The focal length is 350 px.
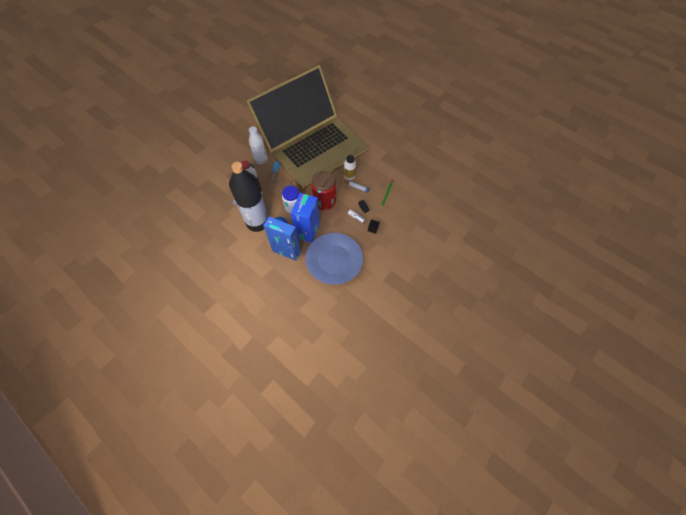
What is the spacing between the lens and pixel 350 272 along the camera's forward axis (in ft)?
4.00

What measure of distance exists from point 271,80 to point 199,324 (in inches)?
46.69

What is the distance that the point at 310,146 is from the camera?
57.78 inches

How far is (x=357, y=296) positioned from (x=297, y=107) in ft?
2.70

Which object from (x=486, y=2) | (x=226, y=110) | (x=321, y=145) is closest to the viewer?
(x=321, y=145)

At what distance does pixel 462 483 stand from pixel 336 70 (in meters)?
1.73

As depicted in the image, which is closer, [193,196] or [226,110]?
[193,196]

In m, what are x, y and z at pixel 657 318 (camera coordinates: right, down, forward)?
(1.059, 0.207, 1.181)

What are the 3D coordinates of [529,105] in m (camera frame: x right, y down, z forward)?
(0.863, -0.705, 1.622)

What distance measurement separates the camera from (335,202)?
4.437 ft

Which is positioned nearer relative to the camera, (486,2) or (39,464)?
(39,464)

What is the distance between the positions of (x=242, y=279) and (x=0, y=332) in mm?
766

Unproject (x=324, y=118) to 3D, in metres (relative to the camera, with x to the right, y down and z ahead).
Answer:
(-0.080, -0.602, 1.522)

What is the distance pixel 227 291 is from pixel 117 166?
2.429 ft

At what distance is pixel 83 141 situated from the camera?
4.827 feet

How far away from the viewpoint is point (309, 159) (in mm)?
1437

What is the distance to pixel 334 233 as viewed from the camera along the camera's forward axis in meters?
1.28

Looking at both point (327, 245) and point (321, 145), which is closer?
point (327, 245)

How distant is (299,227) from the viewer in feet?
3.94

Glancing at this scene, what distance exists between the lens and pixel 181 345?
111.0 cm

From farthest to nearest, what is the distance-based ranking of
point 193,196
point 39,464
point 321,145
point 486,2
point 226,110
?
point 486,2 → point 226,110 → point 321,145 → point 193,196 → point 39,464

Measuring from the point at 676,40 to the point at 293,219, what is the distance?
2.30 meters

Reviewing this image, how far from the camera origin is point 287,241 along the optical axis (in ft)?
3.71
